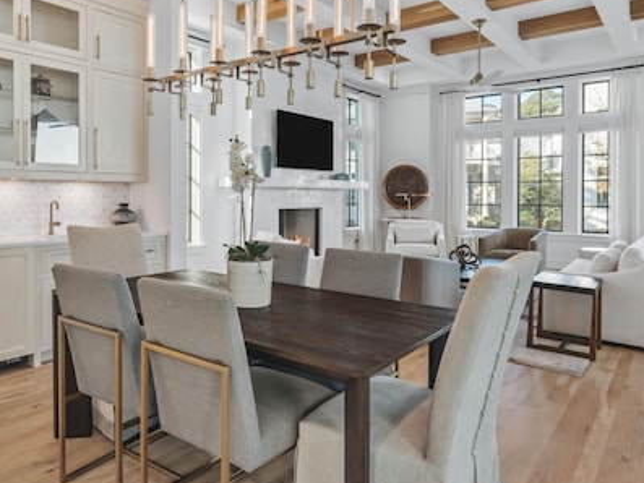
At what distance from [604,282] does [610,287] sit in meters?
0.06

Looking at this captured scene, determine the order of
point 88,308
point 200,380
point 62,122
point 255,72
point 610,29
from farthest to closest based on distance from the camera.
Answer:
point 610,29
point 62,122
point 255,72
point 88,308
point 200,380

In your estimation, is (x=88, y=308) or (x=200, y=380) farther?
(x=88, y=308)

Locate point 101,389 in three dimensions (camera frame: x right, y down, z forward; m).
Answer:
(-0.87, 0.58, 2.04)

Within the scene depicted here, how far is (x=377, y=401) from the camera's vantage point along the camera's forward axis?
1.88m

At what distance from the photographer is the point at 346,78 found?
25.7 ft

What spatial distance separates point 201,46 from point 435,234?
13.1ft

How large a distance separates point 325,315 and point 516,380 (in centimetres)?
192

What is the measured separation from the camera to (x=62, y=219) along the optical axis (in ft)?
13.0

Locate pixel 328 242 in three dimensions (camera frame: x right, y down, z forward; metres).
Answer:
(0.08, -0.01, 7.58)

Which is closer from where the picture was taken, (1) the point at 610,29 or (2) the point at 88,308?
(2) the point at 88,308

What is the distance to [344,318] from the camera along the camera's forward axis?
83.1 inches

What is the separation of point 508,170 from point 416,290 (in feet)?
15.4

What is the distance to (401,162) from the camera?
8.91 meters

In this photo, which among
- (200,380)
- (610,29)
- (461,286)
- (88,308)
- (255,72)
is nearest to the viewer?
(200,380)

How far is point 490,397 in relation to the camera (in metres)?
1.75

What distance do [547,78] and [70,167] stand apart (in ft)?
22.0

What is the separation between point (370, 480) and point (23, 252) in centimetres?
272

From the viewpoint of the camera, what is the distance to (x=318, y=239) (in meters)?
7.40

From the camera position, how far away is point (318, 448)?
5.73 ft

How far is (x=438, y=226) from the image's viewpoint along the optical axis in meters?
7.35

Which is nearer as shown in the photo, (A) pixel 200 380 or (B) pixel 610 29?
(A) pixel 200 380

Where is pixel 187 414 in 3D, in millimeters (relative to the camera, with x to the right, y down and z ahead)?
(-442, 557, 1726)
